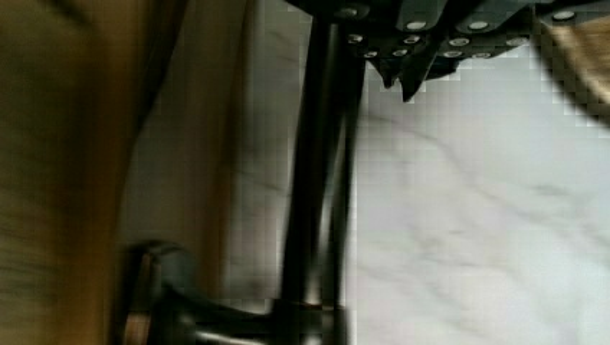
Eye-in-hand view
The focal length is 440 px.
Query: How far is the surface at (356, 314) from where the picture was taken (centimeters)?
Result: 21.4 cm.
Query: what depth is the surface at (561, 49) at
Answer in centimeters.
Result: 23.4 cm.
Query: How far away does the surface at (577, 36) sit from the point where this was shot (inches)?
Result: 9.0 in.
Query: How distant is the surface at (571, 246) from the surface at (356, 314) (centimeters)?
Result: 11.4 cm.
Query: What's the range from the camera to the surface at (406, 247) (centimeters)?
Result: 22.2 cm.
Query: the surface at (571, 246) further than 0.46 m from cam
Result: No.
